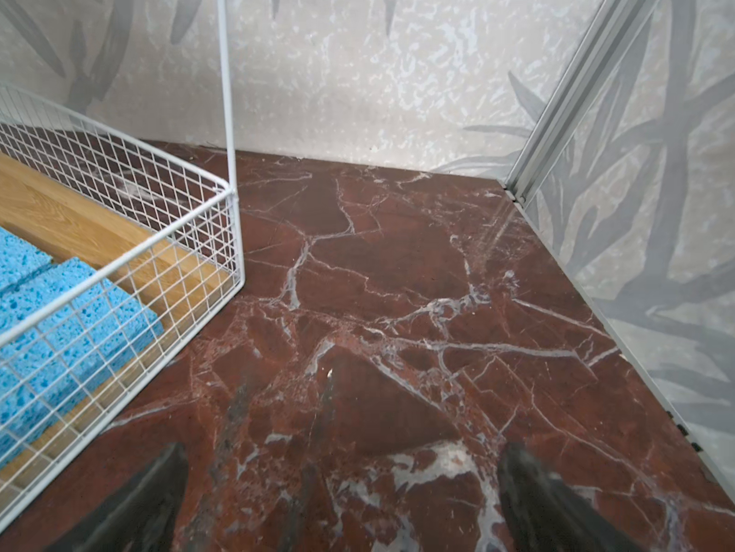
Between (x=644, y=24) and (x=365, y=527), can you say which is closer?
(x=365, y=527)

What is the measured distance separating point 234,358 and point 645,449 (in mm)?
277

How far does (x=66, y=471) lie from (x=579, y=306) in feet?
1.26

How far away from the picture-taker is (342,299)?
0.820 ft

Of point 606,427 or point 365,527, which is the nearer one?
point 365,527

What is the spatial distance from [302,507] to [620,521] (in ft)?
0.59

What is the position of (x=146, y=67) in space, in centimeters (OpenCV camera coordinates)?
(-25.5, -22.5, 33.6)

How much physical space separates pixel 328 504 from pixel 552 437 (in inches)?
5.93

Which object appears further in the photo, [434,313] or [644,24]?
[644,24]

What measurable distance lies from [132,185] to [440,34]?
36.9cm

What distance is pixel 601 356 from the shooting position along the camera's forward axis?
0.27 meters

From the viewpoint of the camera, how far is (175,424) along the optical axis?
16.3 cm

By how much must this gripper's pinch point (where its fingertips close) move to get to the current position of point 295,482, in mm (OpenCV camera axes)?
(-29, 51, 67)

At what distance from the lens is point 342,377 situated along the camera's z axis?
206 mm

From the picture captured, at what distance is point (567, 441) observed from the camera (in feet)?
0.70

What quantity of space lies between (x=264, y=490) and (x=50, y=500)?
98 millimetres

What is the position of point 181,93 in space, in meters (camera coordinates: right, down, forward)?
(-0.228, -0.207, 0.359)

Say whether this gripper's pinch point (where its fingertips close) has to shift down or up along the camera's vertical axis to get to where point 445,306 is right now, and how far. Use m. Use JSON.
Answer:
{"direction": "up", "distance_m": 0.027}

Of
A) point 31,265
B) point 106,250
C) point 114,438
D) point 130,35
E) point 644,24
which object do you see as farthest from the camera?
point 644,24

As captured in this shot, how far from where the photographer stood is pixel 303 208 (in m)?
0.32

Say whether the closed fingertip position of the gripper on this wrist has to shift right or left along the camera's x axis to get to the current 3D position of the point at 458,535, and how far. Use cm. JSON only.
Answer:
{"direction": "right", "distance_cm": 5.6}

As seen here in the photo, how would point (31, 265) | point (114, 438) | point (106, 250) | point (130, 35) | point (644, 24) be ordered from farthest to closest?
1. point (644, 24)
2. point (130, 35)
3. point (106, 250)
4. point (31, 265)
5. point (114, 438)

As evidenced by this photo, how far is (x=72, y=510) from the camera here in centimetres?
13.0

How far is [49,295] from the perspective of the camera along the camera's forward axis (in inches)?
6.48

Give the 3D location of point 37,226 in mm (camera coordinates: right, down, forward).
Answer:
(-253, -36, 215)

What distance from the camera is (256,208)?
30.4 centimetres

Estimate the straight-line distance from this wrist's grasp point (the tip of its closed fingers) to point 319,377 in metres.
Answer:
0.11
